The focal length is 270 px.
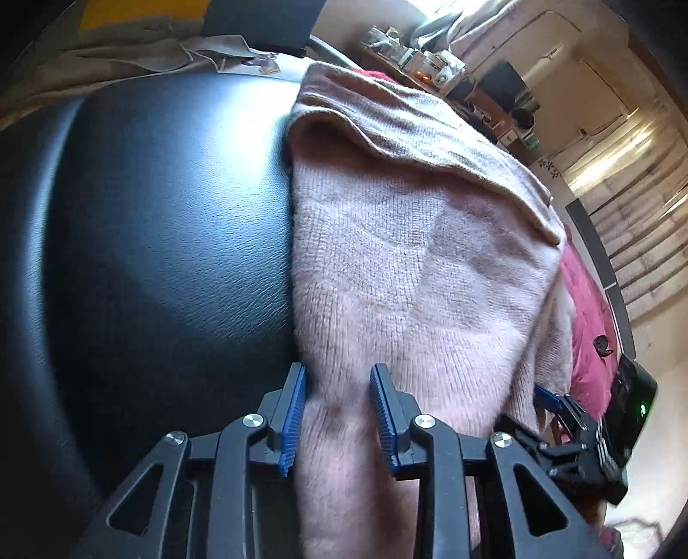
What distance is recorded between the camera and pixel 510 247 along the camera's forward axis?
0.200m

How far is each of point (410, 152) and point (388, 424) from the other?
0.206m

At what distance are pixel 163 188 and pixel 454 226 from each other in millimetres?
214

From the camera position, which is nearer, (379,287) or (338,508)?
(338,508)

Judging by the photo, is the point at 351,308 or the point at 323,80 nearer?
the point at 351,308

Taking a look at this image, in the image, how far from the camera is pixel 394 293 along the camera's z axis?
0.149 m

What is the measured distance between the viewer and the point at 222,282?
0.429ft

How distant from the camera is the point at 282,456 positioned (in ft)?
0.221

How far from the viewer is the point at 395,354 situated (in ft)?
0.434

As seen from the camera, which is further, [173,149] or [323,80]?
[323,80]

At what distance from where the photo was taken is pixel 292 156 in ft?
0.613

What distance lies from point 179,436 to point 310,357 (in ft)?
0.223

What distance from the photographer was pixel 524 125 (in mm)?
1425

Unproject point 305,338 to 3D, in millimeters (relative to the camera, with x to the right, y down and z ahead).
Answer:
(-15, 19, 123)

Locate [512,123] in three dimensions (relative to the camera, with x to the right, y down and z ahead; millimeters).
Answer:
(1295, -1305, 1335)

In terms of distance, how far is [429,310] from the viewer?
0.152 metres

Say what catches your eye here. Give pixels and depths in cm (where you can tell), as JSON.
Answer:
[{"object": "cluttered shelf", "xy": [434, 64]}, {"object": "pale pink knitted sweater", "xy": [412, 267], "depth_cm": 16.2}, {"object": "black leather seat", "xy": [163, 240], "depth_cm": 12.4}, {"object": "darker pink garment", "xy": [589, 318]}]

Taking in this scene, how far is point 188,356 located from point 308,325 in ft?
0.196
